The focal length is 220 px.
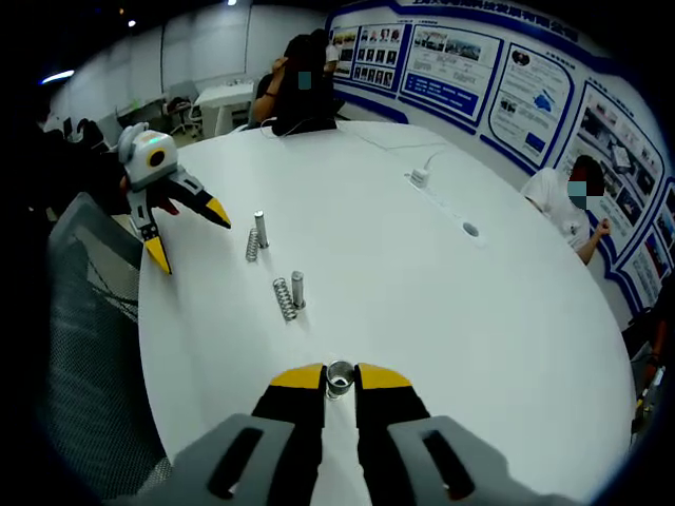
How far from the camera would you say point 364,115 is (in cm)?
288.0

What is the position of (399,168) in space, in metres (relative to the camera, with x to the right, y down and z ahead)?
(0.152, -0.245, 0.537)

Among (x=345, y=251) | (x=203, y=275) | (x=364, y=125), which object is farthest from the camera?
(x=364, y=125)

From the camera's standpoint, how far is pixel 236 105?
2871mm

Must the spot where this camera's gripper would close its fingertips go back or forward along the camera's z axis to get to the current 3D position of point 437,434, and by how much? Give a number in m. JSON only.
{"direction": "back", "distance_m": 0.080}

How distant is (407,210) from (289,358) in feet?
1.099

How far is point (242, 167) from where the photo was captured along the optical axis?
1.468 ft

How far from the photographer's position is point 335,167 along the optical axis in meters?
0.485

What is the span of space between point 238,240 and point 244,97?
1884 millimetres

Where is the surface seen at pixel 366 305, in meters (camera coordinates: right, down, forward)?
(0.030, 0.053, 0.264)

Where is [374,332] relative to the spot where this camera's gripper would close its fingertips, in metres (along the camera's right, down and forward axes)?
(0.034, 0.020, 0.117)

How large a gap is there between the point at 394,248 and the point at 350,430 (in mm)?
257

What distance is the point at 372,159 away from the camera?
546mm

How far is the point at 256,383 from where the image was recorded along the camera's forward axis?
18.7cm

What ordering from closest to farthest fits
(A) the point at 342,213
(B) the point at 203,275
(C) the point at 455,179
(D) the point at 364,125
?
(B) the point at 203,275
(A) the point at 342,213
(C) the point at 455,179
(D) the point at 364,125

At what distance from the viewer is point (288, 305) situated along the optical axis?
248 mm

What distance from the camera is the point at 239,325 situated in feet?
0.734

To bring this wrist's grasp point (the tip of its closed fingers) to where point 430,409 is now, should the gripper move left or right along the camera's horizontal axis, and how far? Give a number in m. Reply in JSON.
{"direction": "right", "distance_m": 0.092}

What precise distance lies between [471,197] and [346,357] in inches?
20.77

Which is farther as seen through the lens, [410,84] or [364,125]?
[410,84]

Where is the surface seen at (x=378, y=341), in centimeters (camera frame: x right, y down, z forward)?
(4.1, 8.9, 23.6)

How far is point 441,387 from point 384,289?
0.144 m

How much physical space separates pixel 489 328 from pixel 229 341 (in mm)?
340

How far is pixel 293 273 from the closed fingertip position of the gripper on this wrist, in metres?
0.110

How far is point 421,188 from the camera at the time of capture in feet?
1.573

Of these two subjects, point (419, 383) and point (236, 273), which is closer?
point (419, 383)
